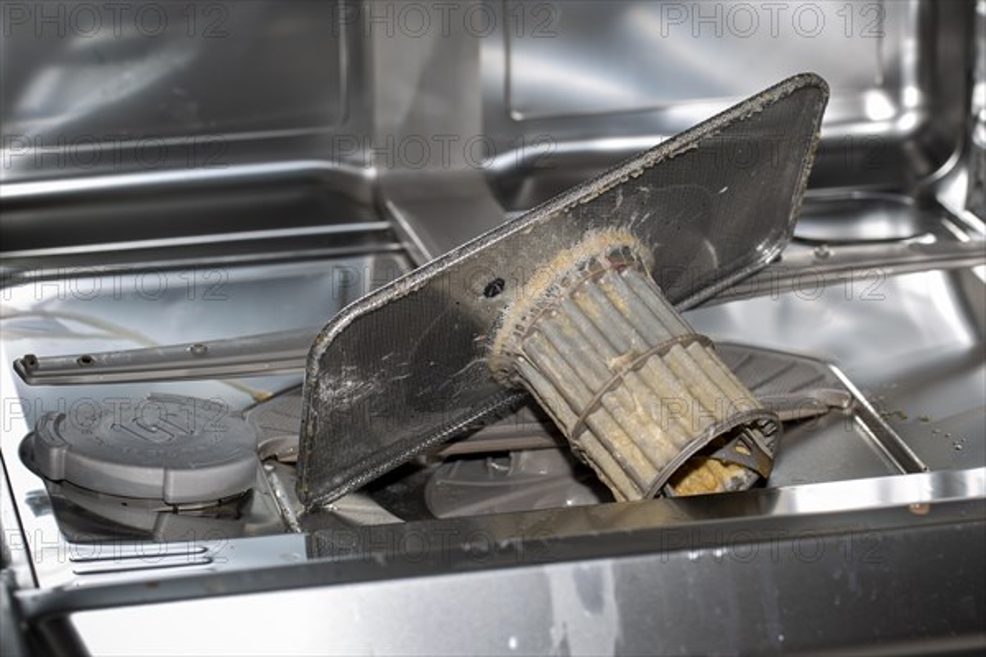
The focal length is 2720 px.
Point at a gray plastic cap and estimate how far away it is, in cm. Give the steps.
Pixel: (150, 449)
Endpoints: (33, 444), (255, 454)
Apparent size = √((255 - 33)² + (454 - 444)²) = 222 px
Physical size ≈ 7.5 cm
Depth = focal length × physical size / apparent size = 2720 × 7.5 / 222 = 91.9 cm
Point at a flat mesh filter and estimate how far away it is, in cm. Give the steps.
Pixel: (465, 291)
Endpoints: (303, 434), (825, 99)
Apparent size = √((825 - 303)² + (434 - 99)²) = 620 px
Physical size ≈ 20.8 cm
Depth = focal length × physical size / apparent size = 2720 × 20.8 / 620 = 91.3 cm
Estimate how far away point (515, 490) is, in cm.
97.3
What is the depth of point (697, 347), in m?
0.899
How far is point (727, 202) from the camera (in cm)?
95.8
